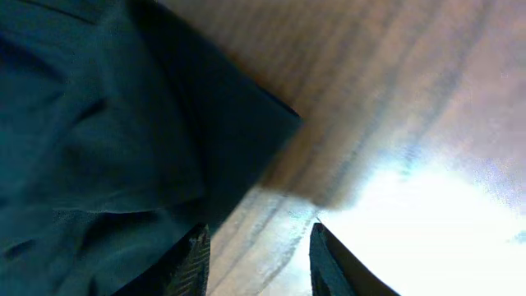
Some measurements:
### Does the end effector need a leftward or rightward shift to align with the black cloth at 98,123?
Left.

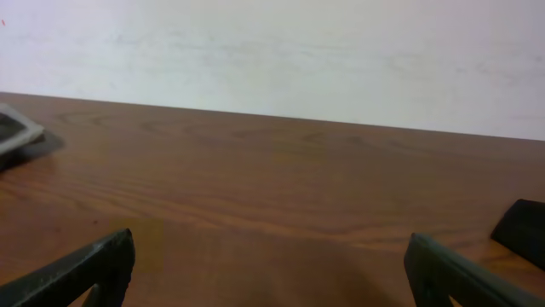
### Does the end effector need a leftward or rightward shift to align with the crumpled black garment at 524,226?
Right.

